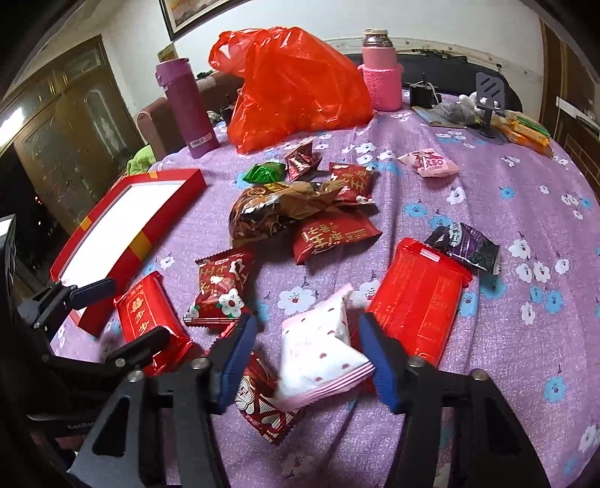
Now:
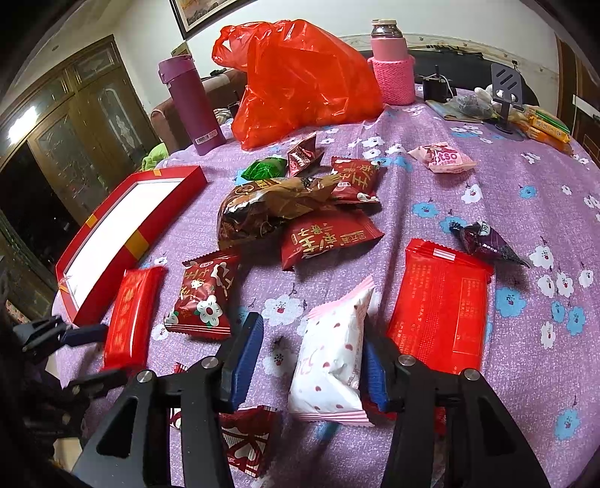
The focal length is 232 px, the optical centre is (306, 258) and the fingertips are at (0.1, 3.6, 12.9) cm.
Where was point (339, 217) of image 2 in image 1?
[343, 217]
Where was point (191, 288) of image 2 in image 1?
[210, 283]
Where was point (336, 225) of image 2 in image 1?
[340, 224]
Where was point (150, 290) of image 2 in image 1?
[161, 289]
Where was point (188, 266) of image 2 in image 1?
[202, 264]
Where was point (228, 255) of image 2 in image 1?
[242, 252]
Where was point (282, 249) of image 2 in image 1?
[293, 246]
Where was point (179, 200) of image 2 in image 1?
[181, 202]
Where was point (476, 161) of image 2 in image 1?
[460, 165]
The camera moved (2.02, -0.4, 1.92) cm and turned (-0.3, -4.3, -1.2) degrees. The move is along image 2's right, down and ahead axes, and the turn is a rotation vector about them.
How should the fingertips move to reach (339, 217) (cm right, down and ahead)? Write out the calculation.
In image 1: (343, 217)
Lens distortion: small
Corrected for the turn = (343, 217) rotated by (0.3, 4.3, 1.2) degrees = (362, 216)
Disparity in x = 362 - 339 = 23 px
Pixels from centre = 362 - 306 = 56 px
Depth = (focal length * move right - pixels from centre * move ahead) / disparity = (232 * 2.02 - 56 * 1.92) / 23 = (468.64 - 107.52) / 23 = 361.12 / 23 = 15.7 cm
Right of the camera = (x - centre x) * depth / focal length = (339 - 306) * 15.7 / 232 = 2.2 cm
Down from the camera = (y - centre y) * depth / focal length = (217 - 258) * 15.7 / 232 = -2.8 cm
Offset = (right, down, depth) - fingertips = (2.2, -2.8, 15.7) - (0.1, 3.6, 12.9) = (2.1, -6.4, 2.8) cm
Would the fingertips close on that exact spot? no
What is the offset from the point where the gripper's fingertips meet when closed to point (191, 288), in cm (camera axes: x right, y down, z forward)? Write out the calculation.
In image 1: (210, 283)
Lens distortion: too large to triangulate
Depth by eye ≈ 13.9 cm
Right of the camera ≈ -7.6 cm
Down from the camera ≈ 2.0 cm
Offset = (right, down, depth) - fingertips = (-7.6, 2.0, 13.9) - (0.1, 3.6, 12.9) = (-7.7, -1.6, 1.0) cm
Would the fingertips close on that exact spot? no
